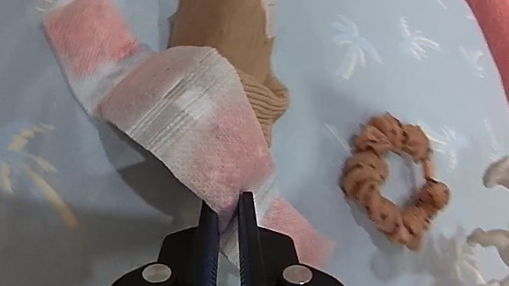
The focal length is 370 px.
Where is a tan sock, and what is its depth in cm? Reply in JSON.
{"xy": [230, 14], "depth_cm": 14.2}
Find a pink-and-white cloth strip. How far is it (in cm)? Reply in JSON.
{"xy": [188, 109], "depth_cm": 11.7}
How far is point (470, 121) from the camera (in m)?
0.251
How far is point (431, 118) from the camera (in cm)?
23.1
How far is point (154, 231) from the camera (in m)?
0.137
